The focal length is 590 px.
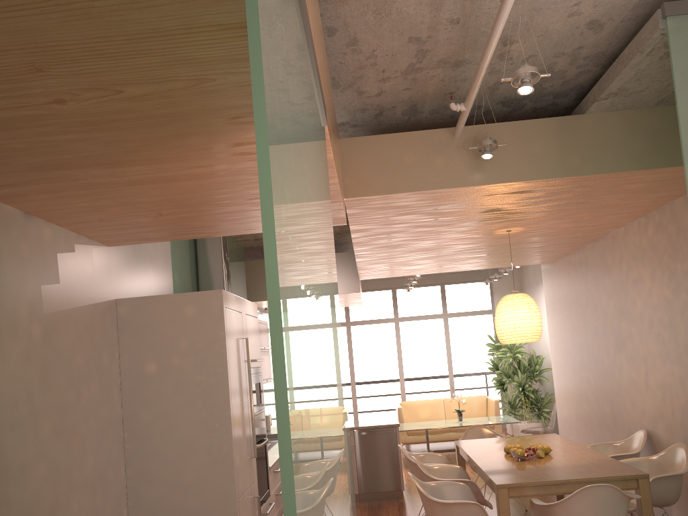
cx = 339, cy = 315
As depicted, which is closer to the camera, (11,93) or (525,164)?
(11,93)

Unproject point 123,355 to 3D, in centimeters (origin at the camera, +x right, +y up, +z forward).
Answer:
(-143, -26, 392)

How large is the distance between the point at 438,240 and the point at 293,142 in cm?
480

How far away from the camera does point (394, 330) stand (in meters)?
12.4

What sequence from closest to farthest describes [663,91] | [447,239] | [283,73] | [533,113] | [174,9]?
[283,73]
[174,9]
[663,91]
[533,113]
[447,239]

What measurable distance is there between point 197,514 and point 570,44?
3.60 meters

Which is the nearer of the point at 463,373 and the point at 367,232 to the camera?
the point at 367,232

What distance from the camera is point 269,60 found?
735 mm

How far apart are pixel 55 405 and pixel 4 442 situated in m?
0.46

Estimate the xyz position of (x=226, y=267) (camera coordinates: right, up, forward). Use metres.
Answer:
(-1.12, 0.48, 5.88)

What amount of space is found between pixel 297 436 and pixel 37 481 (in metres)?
2.68

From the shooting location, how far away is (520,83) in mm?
2775

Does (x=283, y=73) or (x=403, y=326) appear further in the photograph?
(x=403, y=326)

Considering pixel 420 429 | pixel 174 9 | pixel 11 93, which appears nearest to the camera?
pixel 174 9

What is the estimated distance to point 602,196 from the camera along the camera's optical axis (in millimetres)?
4391

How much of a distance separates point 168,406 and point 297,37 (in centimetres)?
312

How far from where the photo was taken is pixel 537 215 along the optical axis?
4.86 metres

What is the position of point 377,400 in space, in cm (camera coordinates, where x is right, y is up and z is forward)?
(80, -177, 1236)

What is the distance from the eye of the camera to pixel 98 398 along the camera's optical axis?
358 cm

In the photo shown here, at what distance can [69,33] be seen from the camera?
1.46 metres

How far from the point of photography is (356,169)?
3867mm

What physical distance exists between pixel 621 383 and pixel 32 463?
538 cm

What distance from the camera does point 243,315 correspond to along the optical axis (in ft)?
14.8
